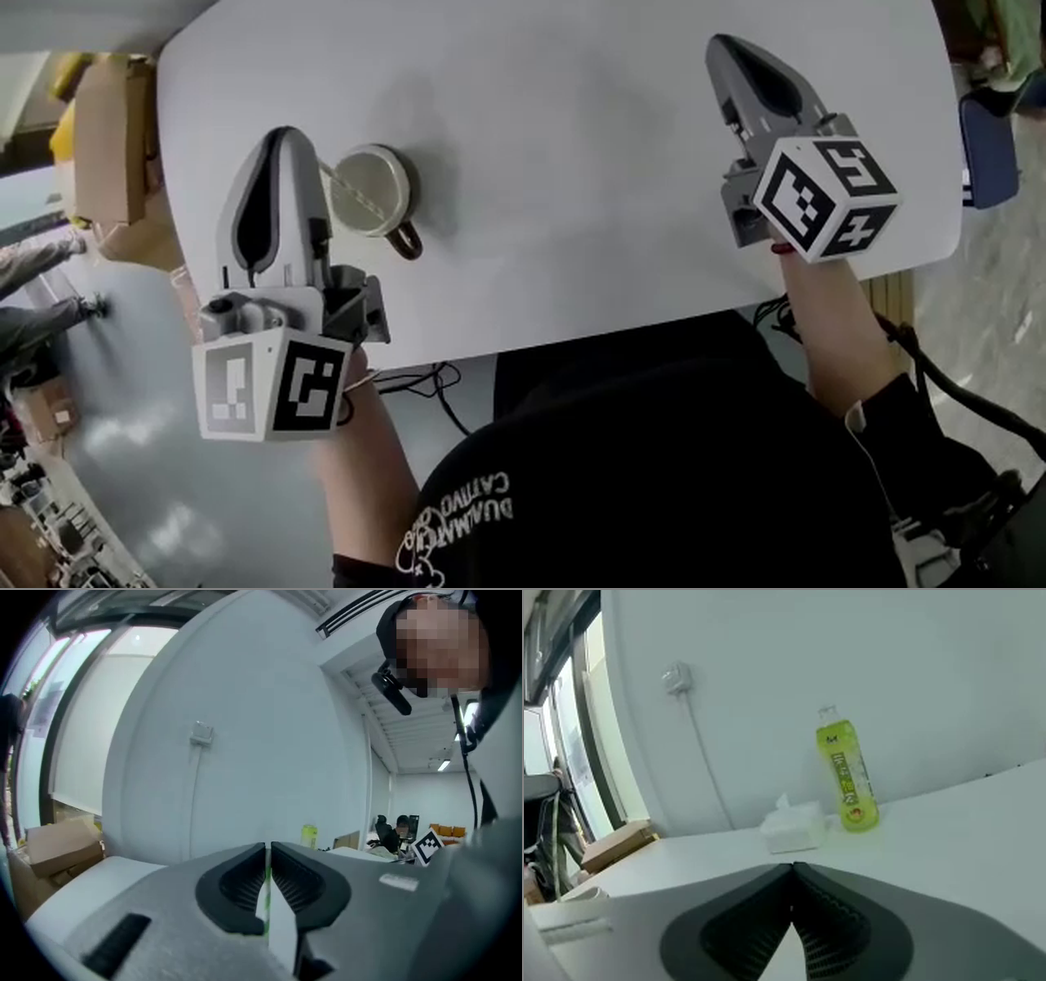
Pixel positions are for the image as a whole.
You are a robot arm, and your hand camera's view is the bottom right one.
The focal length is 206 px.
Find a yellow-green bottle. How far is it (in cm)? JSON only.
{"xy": [843, 773], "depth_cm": 31.0}
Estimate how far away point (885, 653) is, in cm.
46.2
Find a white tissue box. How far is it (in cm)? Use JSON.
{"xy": [792, 825], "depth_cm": 32.9}
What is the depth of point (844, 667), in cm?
49.4
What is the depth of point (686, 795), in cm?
69.4
